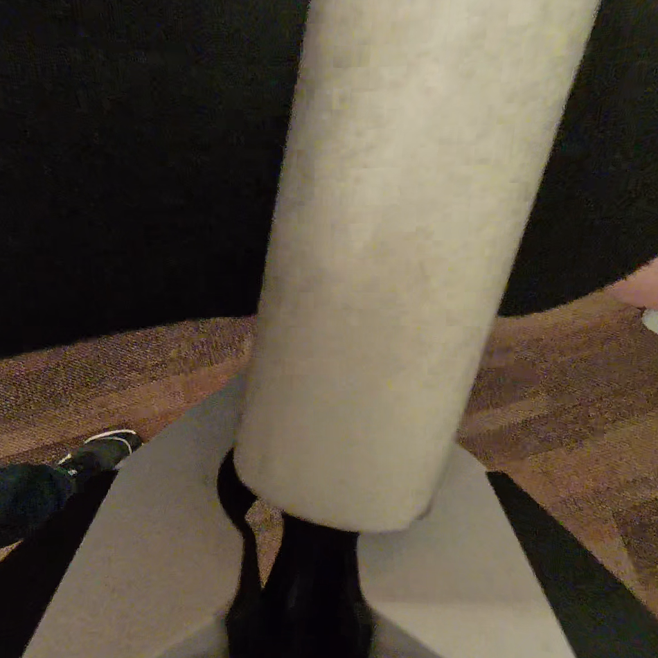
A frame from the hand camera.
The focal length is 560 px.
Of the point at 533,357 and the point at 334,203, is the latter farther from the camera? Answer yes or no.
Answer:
no
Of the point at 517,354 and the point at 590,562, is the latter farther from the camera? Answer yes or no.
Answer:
no
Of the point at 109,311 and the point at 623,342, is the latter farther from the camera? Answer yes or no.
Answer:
yes
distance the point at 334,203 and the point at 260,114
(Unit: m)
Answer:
Approximately 0.017 m.
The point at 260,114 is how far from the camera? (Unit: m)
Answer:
Roughly 0.072 m from the viewpoint.
